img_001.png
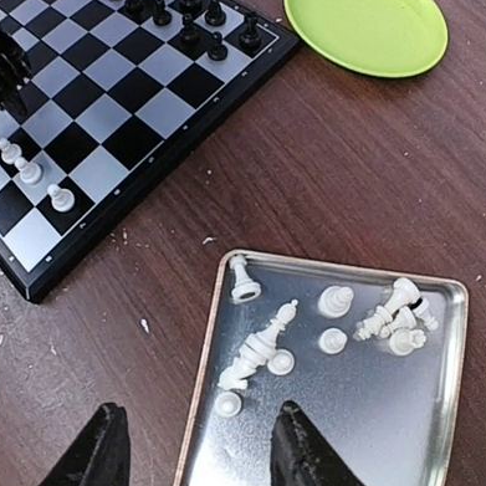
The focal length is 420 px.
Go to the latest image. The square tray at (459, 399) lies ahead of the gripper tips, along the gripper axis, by 3.3 in.
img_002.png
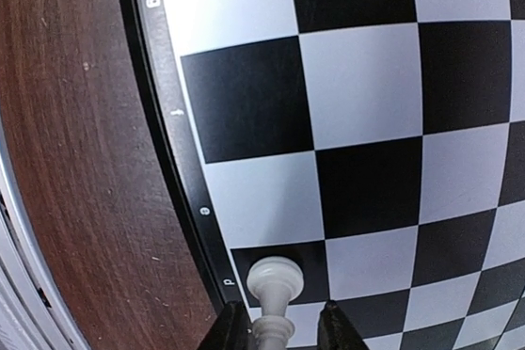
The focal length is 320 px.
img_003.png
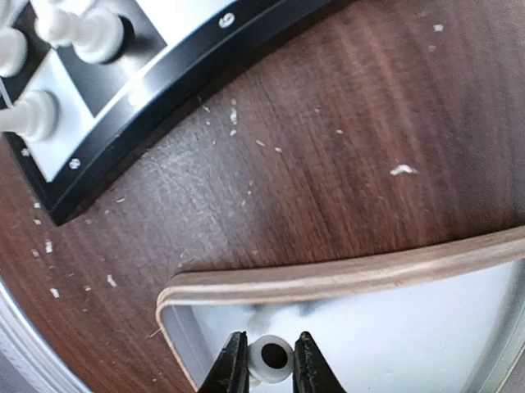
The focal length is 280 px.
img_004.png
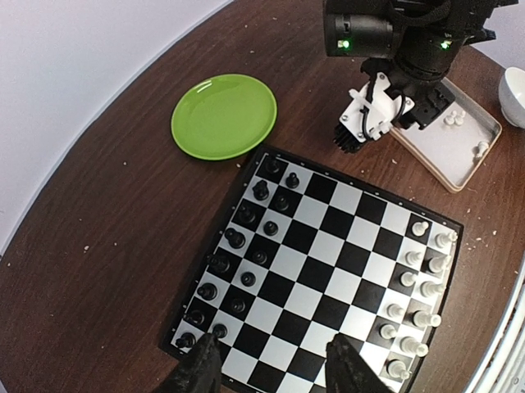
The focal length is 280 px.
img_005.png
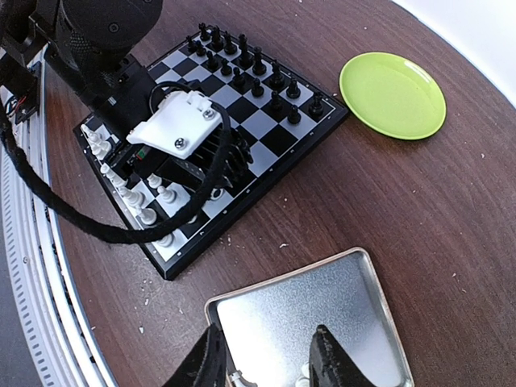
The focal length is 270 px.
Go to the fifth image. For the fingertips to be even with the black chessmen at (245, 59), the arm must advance 12.8 in.
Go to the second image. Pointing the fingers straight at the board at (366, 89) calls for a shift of 0.9 in to the right and 2.7 in up.
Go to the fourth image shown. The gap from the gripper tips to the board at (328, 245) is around 8.4 in.
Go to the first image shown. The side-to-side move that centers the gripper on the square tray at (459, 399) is 6.9 in to the right.
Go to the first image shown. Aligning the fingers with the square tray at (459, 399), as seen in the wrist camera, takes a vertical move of 4.9 in down.
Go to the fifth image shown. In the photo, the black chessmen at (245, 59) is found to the left of the gripper.
